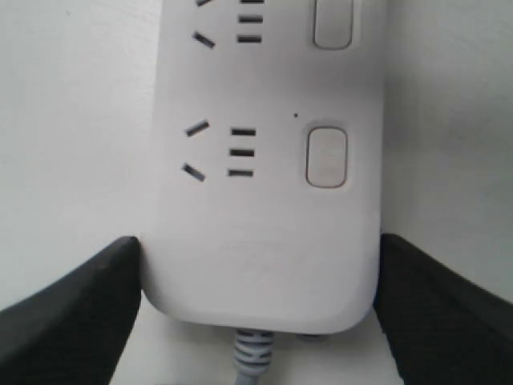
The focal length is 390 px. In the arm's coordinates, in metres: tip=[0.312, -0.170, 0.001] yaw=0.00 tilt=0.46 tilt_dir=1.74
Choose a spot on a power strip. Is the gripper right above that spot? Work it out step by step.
Power strip: at (260, 237)
Going straight down, the gripper lands at: (260, 280)
Gap right in the picture ≈ 0.001 m
Gap up in the picture ≈ 0.013 m
Picture right, in the arm's axes = (cos(yaw), sin(yaw)) = (cos(0.00), sin(0.00)) = (1.000, 0.000)
Picture up, in the arm's axes = (-sin(yaw), cos(yaw)) = (0.000, 1.000)
Move = gap right × picture right + gap up × picture up = 0.001 × (1.000, 0.000) + 0.013 × (0.000, 1.000) = (0.001, 0.013) m
New position = tip + move = (0.312, -0.170) + (0.001, 0.013) = (0.313, -0.157) m
Distance to move = √(0.001² + 0.013²) = 0.013 m
Lined up (within 0.02 m)? 0.013 < 0.02, so yes
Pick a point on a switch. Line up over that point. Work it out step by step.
Switch: at (333, 14)
Going straight down, the gripper lands at: (260, 280)
Gap right in the picture ≈ 0.023 m
Gap up in the picture ≈ 0.080 m
Picture right, in the arm's axes = (cos(yaw), sin(yaw)) = (cos(0.00), sin(0.00)) = (1.000, 0.000)
Picture up, in the arm's axes = (-sin(yaw), cos(yaw)) = (0.000, 1.000)
Move = gap right × picture right + gap up × picture up = 0.023 × (1.000, 0.000) + 0.080 × (0.000, 1.000) = (0.023, 0.080) m
New position = tip + move = (0.312, -0.170) + (0.023, 0.080) = (0.335, -0.090) m
Distance to move = √(0.023² + 0.080²) = 0.083 m
Lined up before the move (within 0.02 m)? 0.083 ≥ 0.02, so no
